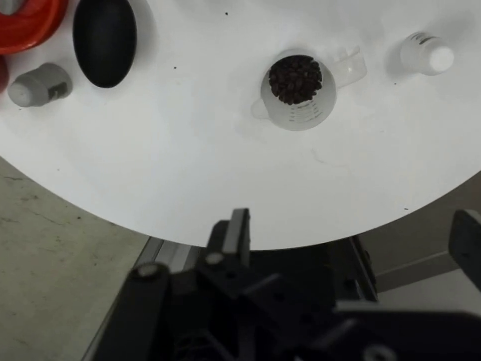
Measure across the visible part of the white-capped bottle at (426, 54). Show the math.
Actual span ≈ 4.5 cm
Endpoints: (422, 73), (432, 35)
Span in the image = √((432 - 422)² + (73 - 35)²) = 39 px
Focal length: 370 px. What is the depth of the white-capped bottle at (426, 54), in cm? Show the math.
Depth = focal length × actual span / span in the image = 370 × 4.5 / 39 = 42.7 cm
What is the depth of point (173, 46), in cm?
45.0
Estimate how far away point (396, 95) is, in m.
0.464
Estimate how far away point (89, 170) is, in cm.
52.8
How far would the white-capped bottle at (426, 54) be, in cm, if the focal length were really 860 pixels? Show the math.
Depth = focal length × actual span / span in the image = 860 × 4.5 / 39 = 99.2 cm
